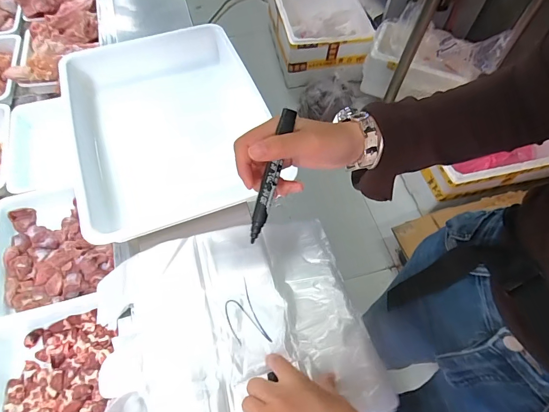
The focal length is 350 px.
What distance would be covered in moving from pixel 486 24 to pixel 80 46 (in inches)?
73.82

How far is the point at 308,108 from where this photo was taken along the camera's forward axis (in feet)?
5.719

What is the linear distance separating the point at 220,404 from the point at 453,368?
271 mm

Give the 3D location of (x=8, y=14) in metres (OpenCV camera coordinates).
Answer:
(-0.891, -0.642, 1.174)

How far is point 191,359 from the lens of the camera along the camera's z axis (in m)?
0.412

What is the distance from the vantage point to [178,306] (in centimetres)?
44.5

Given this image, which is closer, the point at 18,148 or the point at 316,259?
the point at 316,259

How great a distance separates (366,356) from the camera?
16.64 inches

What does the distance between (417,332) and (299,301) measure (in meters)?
0.186

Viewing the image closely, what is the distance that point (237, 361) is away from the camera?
0.409 meters

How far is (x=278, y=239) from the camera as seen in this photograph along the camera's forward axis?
51.4 cm

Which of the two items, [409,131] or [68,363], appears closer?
[409,131]

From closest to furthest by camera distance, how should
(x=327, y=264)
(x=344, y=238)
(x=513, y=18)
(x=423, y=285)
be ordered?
(x=423, y=285), (x=327, y=264), (x=344, y=238), (x=513, y=18)

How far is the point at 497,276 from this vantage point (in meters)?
0.342

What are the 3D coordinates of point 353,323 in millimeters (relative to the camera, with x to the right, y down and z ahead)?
(101, 150, 447)

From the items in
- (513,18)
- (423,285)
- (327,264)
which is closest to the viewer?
(423,285)

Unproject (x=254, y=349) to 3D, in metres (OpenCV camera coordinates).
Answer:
(-0.024, 0.172, 0.418)

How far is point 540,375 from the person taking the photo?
319 mm

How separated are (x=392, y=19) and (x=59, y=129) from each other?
1615 mm

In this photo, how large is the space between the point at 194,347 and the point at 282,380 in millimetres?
126

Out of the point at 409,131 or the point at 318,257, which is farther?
the point at 318,257

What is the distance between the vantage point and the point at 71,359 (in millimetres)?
653

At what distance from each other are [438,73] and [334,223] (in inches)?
33.38
